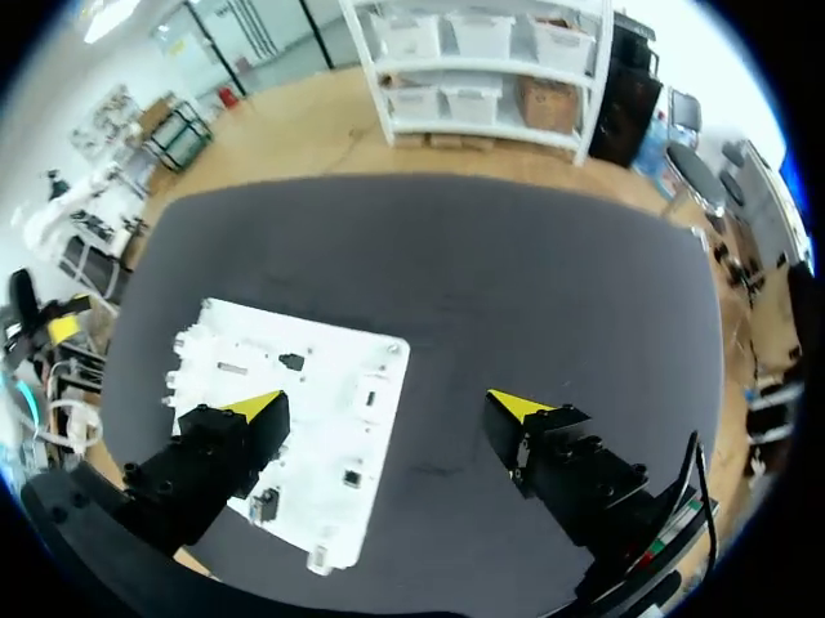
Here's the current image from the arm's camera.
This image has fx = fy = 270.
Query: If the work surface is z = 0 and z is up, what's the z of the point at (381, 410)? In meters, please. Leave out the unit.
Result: 0.031
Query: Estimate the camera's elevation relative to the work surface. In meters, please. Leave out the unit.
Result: 0.253
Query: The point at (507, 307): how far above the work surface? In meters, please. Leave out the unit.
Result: 0.000
